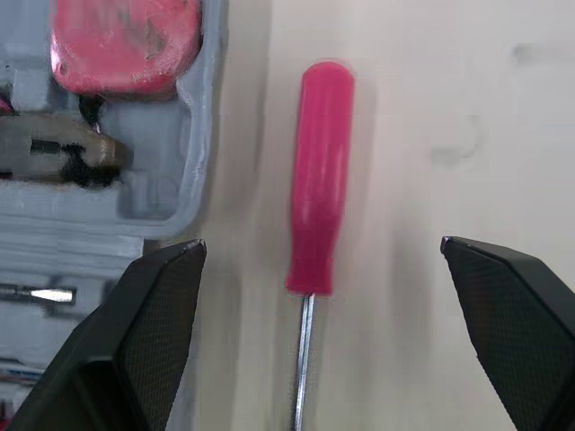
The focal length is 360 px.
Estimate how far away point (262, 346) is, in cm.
14.1
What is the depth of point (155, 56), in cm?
12.7
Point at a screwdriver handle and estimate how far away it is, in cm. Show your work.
Pixel: (320, 215)
Edge pixels: (309, 293), (330, 61)
Apparent span = √((330 − 309)² + (293 − 61)²) = 233 px
Physical span ≈ 8.6 cm
Depth = focal length × physical span ÷ apparent span = 360 × 8.6 ÷ 233 = 13.3 cm
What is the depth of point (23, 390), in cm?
13.1
